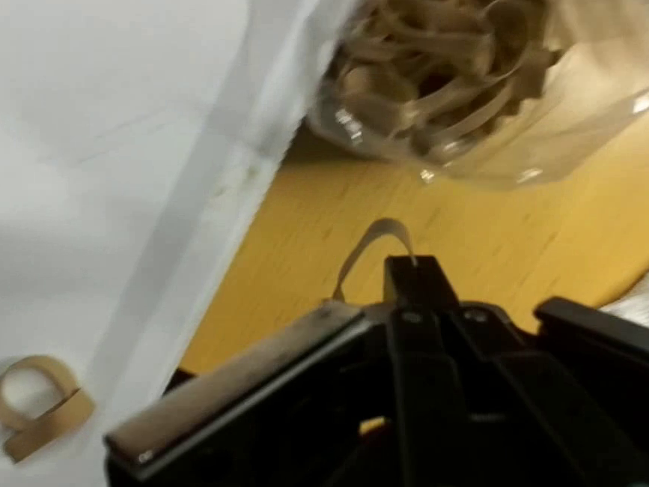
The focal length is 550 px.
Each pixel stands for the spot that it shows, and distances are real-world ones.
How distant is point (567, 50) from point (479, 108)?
0.06 meters

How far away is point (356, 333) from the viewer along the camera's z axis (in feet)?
0.39

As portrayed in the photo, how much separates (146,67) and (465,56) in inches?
6.27

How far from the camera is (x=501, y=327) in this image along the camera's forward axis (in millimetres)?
121

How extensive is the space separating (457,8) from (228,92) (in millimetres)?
121

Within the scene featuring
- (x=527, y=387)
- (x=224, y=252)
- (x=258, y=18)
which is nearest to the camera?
(x=527, y=387)

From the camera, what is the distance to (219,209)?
11.30 inches

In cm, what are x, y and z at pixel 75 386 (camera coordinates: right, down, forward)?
(-13.8, 7.9, 30.4)

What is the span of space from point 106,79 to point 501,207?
1.103 feet

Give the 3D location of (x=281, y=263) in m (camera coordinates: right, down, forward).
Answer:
(-0.036, 0.017, 0.467)

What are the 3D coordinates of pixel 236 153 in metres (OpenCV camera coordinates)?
(-0.045, -0.046, 0.281)

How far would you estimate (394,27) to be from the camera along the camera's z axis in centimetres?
27.1

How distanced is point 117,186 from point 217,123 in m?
0.06

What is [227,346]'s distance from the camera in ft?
1.58

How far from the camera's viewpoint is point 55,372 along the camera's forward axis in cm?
30.1

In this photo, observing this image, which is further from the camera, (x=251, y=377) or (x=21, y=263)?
(x=21, y=263)

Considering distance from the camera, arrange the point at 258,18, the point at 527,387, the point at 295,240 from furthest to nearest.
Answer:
the point at 295,240 → the point at 258,18 → the point at 527,387

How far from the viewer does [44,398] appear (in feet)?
1.00

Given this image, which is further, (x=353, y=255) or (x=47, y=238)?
(x=353, y=255)

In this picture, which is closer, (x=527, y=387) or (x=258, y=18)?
(x=527, y=387)

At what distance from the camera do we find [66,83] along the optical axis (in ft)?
0.87

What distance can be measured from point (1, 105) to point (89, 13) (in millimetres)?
62

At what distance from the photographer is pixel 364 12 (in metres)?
0.27
